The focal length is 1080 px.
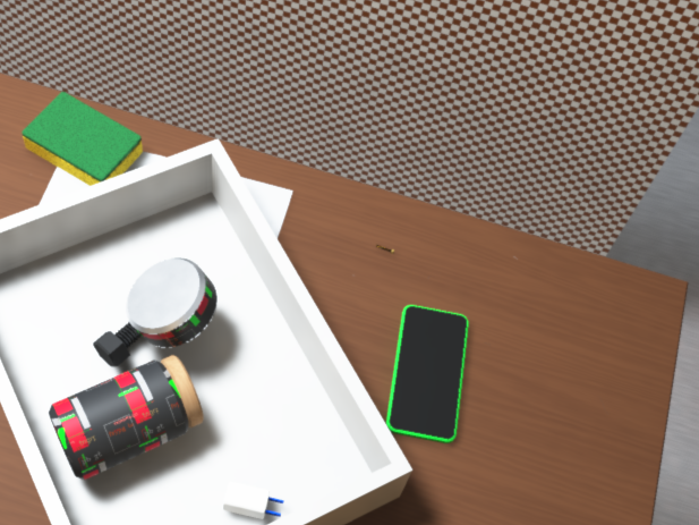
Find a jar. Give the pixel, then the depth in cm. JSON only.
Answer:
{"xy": [126, 416], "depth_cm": 95.2}

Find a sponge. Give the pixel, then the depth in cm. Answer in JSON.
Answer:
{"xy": [82, 141], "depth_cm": 115.1}

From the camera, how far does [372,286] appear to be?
113.6cm

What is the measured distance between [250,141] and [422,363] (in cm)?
80.9

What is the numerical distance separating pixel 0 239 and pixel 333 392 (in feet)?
1.177

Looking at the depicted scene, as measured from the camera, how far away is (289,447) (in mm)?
1031

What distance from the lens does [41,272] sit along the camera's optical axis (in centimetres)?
109.5

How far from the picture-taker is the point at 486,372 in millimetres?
1100

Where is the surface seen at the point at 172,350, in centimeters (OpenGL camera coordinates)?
(-17.6, -8.8, -106.8)

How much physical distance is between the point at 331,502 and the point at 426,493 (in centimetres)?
13.0

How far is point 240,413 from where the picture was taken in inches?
41.05

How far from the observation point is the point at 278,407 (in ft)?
3.445

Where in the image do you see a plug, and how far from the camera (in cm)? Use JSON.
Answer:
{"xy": [248, 500], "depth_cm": 97.6}

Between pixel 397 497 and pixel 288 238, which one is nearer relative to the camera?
pixel 397 497

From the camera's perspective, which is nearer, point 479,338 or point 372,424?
point 372,424

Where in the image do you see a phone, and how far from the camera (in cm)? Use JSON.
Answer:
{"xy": [428, 374], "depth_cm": 108.2}

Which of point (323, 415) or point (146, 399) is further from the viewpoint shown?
point (323, 415)

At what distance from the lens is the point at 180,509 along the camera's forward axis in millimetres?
988

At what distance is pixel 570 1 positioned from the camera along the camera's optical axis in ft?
4.464

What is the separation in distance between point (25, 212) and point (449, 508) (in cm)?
50.1

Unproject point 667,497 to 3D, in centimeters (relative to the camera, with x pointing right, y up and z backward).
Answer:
(52.9, -39.0, -181.1)
